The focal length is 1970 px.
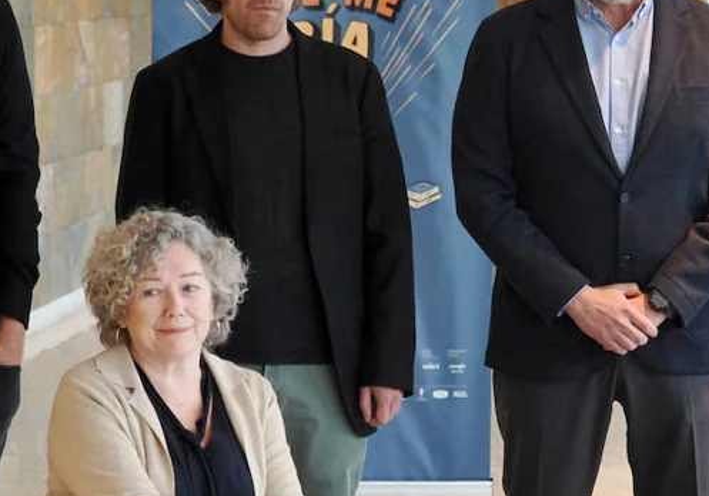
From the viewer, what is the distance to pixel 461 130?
3.98 m

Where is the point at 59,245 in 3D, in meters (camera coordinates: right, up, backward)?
(-1.53, 0.01, -10.44)

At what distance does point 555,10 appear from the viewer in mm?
3938

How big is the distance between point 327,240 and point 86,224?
7.40 meters

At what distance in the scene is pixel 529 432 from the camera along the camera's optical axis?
389cm

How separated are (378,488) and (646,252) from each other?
2875 mm

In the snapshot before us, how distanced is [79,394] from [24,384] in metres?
5.59

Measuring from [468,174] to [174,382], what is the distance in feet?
2.86

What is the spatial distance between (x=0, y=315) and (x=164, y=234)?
512 millimetres

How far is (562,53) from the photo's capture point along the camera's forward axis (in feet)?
12.8

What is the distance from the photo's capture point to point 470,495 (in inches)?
256

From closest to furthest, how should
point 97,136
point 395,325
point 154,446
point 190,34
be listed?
point 154,446 < point 395,325 < point 190,34 < point 97,136

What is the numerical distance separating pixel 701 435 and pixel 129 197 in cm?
122

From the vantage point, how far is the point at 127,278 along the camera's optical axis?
331 centimetres

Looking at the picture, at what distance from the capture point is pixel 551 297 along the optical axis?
3.77 metres

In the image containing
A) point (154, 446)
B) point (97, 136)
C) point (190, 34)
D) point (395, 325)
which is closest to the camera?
point (154, 446)

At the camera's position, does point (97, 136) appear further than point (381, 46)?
Yes

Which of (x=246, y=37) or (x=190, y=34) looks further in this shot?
(x=190, y=34)

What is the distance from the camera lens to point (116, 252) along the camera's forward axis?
10.9 feet

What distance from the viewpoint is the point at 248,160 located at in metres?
3.81

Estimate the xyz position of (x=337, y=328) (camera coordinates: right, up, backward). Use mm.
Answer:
(-33, -156, -3815)

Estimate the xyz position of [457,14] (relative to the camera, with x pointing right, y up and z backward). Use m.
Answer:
(0.32, 0.73, -6.15)

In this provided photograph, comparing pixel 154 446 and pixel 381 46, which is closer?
pixel 154 446
